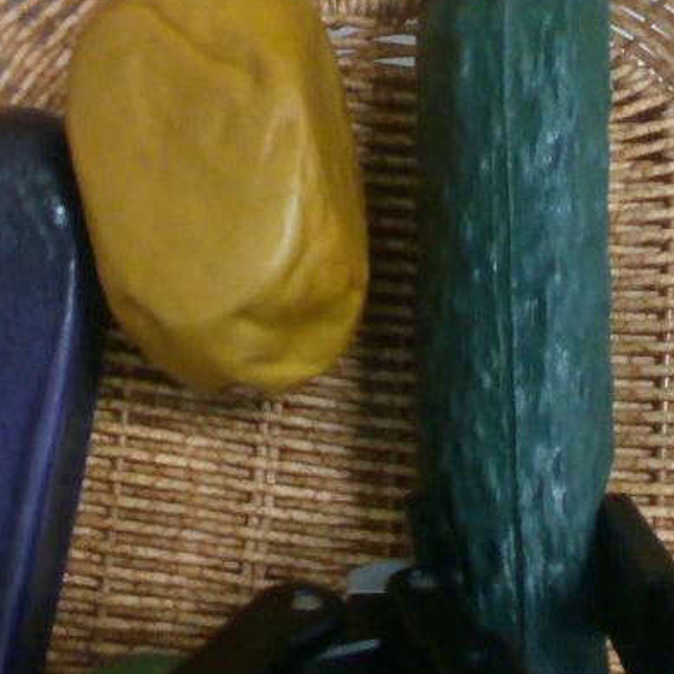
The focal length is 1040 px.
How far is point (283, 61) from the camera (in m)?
0.192
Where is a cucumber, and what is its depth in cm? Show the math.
Pixel: (516, 445)
Endpoints: (419, 326), (607, 330)
Span in the image = sqrt((607 - 419)**2 + (330 - 326)**2) = 188 px
Physical span ~ 3.0 cm
Distance = focal length * physical span / span in the image = 1040 * 3.0 / 188 = 16.6 cm
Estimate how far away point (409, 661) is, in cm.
12.4
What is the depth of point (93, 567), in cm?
23.1
